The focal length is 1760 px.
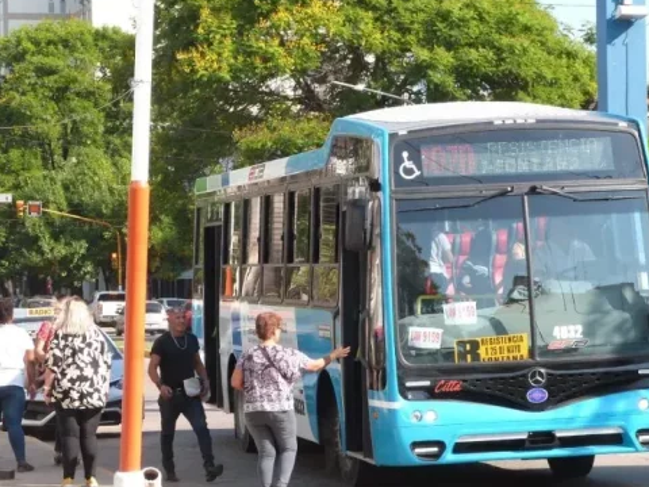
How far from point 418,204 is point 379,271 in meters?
0.61

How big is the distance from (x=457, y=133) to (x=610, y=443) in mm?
2730

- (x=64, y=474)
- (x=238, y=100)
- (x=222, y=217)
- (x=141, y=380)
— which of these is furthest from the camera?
(x=238, y=100)

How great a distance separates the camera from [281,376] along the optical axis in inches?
531

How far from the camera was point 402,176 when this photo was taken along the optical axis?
45.4ft

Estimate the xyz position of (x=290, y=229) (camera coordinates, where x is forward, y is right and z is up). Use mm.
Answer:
(16772, -328, 135)

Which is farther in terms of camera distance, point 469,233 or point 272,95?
point 272,95

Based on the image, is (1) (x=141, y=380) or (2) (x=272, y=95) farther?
(2) (x=272, y=95)

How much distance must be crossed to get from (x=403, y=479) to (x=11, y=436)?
3680mm

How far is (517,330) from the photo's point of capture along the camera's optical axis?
13.6 metres

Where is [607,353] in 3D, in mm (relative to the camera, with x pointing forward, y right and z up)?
(13799, 2222, -865)

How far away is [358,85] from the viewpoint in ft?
134

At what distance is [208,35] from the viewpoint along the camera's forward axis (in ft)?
137

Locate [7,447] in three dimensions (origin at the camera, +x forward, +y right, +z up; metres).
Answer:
(19.36, -3.48, -2.23)

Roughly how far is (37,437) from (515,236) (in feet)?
34.6

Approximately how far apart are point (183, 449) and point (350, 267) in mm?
6192

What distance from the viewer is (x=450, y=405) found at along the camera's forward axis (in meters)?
13.5

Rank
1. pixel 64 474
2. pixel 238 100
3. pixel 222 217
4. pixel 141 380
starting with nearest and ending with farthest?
1. pixel 141 380
2. pixel 64 474
3. pixel 222 217
4. pixel 238 100

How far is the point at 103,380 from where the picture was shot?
588 inches

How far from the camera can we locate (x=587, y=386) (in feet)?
45.0

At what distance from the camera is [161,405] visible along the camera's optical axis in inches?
630

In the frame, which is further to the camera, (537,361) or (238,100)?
(238,100)

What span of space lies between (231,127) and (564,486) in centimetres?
2966
